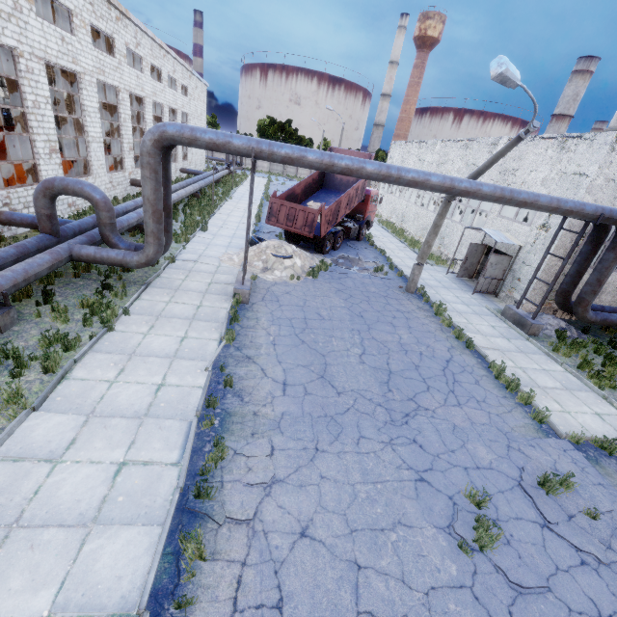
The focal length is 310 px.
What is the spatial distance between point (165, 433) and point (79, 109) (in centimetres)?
1991

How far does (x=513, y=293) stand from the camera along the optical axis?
52.2 ft

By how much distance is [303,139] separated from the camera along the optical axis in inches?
2640

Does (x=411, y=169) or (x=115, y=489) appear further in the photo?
(x=411, y=169)

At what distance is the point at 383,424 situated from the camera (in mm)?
7176

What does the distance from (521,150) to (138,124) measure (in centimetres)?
2786

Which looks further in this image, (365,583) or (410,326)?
(410,326)

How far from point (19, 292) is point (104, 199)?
3.84m

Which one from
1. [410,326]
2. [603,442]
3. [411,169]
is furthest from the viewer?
[410,326]

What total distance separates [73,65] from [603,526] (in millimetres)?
26043

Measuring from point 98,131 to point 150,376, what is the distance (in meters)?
18.9

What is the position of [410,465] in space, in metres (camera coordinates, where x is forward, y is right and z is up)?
(6.31, 2.08, -3.21)

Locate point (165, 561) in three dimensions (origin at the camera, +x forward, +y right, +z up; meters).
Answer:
(4.24, -1.97, -3.48)

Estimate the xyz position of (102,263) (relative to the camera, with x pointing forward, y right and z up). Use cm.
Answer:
(1033, -689, 150)

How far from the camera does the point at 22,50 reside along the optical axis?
12617 millimetres

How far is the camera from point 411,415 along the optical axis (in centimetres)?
759

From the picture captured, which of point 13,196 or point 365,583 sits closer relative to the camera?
point 365,583

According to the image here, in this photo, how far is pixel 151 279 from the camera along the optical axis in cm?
1155

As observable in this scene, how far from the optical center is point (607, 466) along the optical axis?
7.23 meters

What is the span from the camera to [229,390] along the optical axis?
23.9 feet

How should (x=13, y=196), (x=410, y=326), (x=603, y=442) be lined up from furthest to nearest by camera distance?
(x=13, y=196) → (x=410, y=326) → (x=603, y=442)

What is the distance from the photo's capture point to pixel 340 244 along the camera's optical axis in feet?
65.5

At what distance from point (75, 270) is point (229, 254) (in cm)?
643
